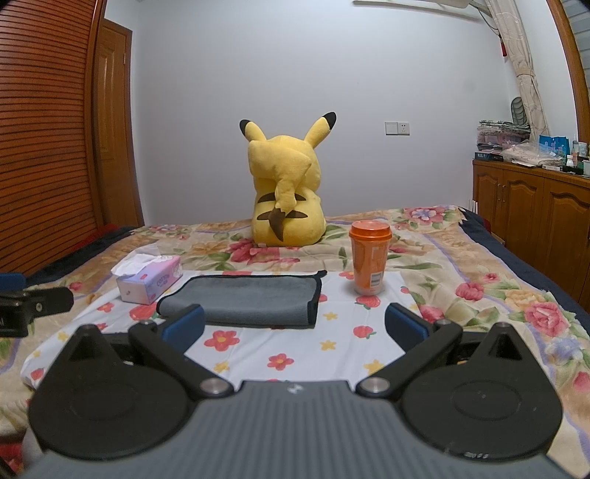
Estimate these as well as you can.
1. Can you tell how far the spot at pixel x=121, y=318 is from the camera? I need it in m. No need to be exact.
Roughly 0.44 m.
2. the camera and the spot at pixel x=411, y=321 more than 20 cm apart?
Nope.
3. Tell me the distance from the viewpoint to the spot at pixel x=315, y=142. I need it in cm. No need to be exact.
Roughly 87 cm.
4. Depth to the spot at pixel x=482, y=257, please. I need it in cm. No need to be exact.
Roughly 63 cm.
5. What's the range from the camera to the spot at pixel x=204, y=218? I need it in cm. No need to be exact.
Roughly 189 cm.
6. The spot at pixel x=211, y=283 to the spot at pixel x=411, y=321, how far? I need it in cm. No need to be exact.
Roughly 52 cm.
